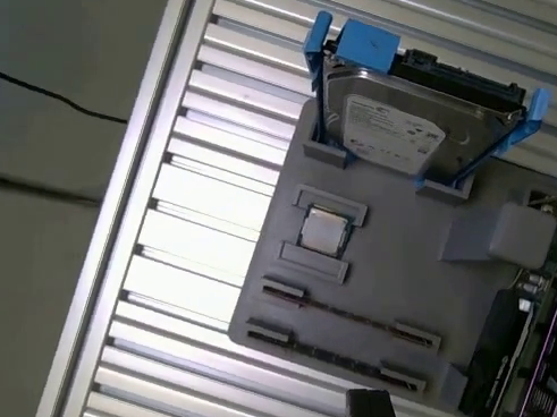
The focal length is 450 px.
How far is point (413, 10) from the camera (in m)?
0.364
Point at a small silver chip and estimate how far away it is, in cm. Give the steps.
Position in the image: (322, 229)
Edges: (303, 224), (345, 239)
Size in pixels = √((345 − 303)² + (239 − 224)²) = 45 px
Actual size ≈ 3.4 cm
Distance from the camera = focal length × actual size ÷ size in pixels = 450 × 3.4 ÷ 45 = 34.0 cm
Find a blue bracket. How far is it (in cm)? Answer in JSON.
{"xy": [368, 45], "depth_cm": 20.4}
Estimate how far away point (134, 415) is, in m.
0.366
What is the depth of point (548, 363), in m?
0.343
